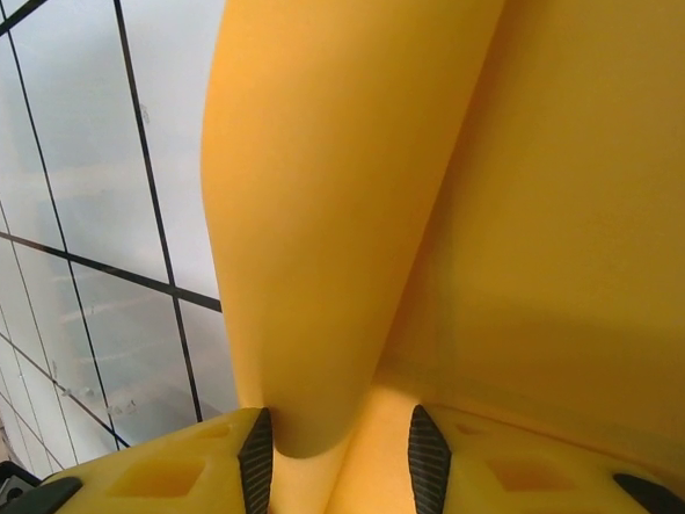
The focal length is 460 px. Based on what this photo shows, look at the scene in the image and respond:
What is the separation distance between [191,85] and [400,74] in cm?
6.8

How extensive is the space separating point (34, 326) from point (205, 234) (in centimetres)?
24.8

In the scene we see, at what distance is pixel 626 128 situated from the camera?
57 mm

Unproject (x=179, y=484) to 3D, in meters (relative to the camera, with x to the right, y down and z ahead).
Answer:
(-0.026, 0.036, 0.071)

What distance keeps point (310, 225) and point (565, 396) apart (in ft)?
0.17

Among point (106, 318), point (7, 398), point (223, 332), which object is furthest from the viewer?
point (7, 398)

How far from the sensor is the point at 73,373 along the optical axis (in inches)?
10.39

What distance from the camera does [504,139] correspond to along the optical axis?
0.07m

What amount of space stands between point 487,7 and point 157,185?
4.29 inches

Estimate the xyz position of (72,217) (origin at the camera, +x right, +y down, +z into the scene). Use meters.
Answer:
(-0.117, -0.017, 0.196)

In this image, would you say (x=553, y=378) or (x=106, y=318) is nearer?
(x=553, y=378)

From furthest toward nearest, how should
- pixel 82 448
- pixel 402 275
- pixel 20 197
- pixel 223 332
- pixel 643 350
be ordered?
pixel 82 448
pixel 20 197
pixel 223 332
pixel 402 275
pixel 643 350

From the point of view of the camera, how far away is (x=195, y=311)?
0.474 feet

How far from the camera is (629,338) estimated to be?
6.3 centimetres

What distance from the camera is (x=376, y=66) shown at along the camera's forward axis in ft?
0.22

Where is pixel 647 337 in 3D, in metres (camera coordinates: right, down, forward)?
(0.041, 0.011, 0.062)

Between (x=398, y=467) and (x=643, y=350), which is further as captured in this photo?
(x=398, y=467)

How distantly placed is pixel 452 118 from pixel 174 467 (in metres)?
0.07

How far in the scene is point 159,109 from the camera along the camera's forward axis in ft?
0.41

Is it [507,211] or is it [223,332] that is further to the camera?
[223,332]

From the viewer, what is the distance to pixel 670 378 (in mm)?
61

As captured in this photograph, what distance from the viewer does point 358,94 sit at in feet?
0.23

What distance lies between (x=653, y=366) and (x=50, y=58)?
0.20m
